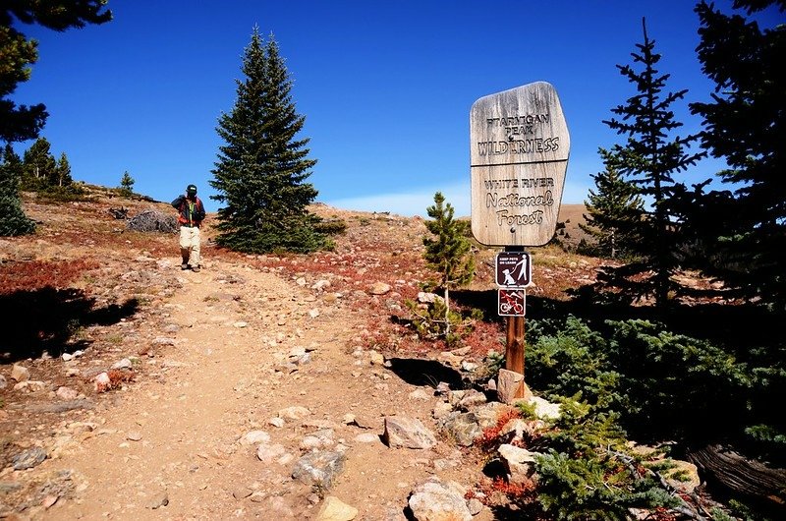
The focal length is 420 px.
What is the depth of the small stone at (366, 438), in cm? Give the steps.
Edges: (353, 438), (379, 437)
True size ≈ 38.4 cm
Size in pixels = sqrt((379 - 353)^2 + (438 - 437)^2) = 26 px
Distance from the camera = focal length * true size / size in pixels = 420 * 38.4 / 26 = 620.3 cm
